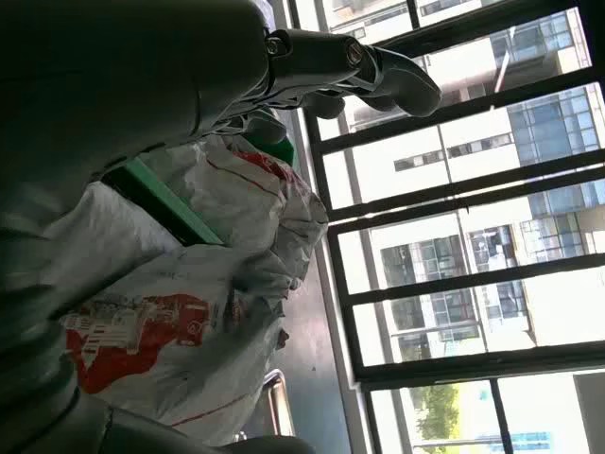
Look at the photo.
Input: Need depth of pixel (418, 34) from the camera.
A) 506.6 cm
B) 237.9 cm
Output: B) 237.9 cm
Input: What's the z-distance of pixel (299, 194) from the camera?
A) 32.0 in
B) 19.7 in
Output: B) 19.7 in
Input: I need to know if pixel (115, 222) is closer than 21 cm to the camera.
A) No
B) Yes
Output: A) No
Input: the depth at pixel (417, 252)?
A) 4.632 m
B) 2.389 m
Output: B) 2.389 m
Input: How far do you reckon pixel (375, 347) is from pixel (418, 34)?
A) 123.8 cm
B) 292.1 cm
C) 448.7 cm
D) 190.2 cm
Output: D) 190.2 cm
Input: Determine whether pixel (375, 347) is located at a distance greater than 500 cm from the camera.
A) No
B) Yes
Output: A) No
